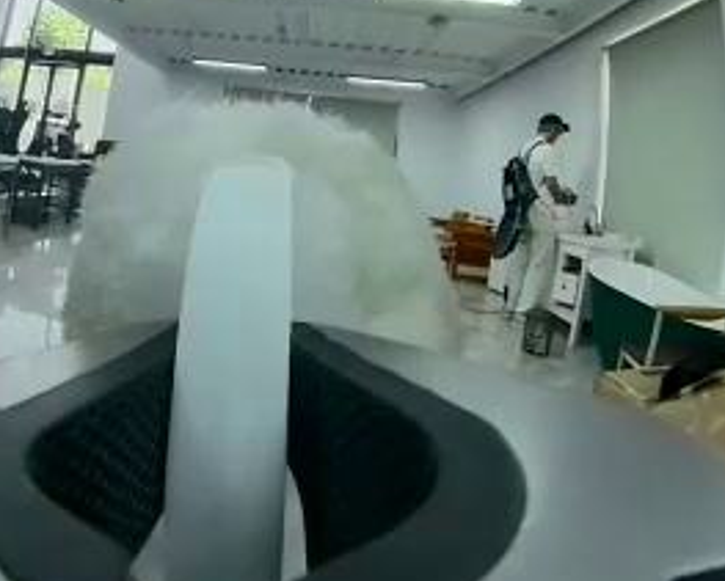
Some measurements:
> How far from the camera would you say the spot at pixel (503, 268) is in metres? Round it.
4.6 m
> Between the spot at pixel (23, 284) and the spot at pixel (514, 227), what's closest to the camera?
The spot at pixel (23, 284)
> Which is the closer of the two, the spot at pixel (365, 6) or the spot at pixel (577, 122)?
The spot at pixel (365, 6)
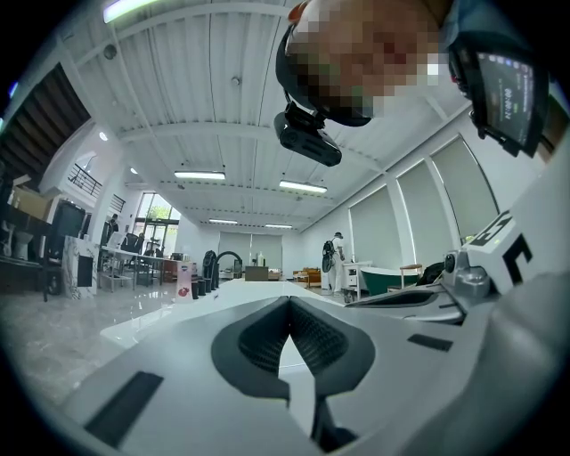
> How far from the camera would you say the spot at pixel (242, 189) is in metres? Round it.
3.5 m
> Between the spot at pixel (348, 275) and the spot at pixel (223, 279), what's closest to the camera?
The spot at pixel (348, 275)
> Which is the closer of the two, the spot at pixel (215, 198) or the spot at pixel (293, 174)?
The spot at pixel (293, 174)
